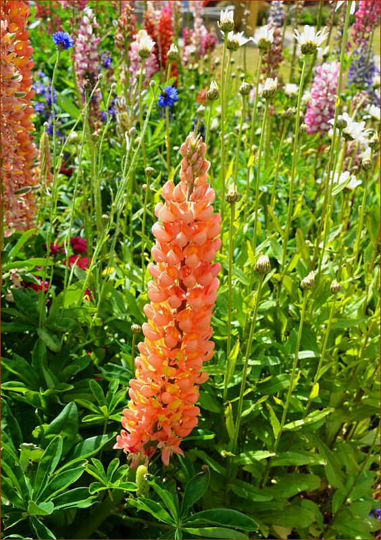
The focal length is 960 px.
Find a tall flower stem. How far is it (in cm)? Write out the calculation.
Position in the image: (292, 173)
Edge pixels: (278, 294), (305, 56)
Size in pixels = √((305 - 278)² + (294 - 56)²) = 240 px
Real size ≈ 29.7 cm
Depth = focal length · real size / size in pixels = 960 · 29.7 / 240 = 118.8 cm
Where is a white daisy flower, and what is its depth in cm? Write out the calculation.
Position in the image: (310, 39)
Edge pixels: (298, 44), (326, 32)
Size in pixels = √((326 - 298)² + (44 - 32)²) = 30 px
Real size ≈ 3.6 cm
Depth = focal length · real size / size in pixels = 960 · 3.6 / 30 = 115.2 cm
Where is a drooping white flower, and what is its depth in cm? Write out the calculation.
Position in the image: (352, 128)
Edge pixels: (338, 117), (365, 139)
Size in pixels = √((365 - 338)² + (139 - 117)²) = 35 px
Real size ≈ 5.1 cm
Depth = focal length · real size / size in pixels = 960 · 5.1 / 35 = 139.9 cm
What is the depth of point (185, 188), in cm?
98.7
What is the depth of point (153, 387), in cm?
105.3
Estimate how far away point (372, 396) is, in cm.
133.2
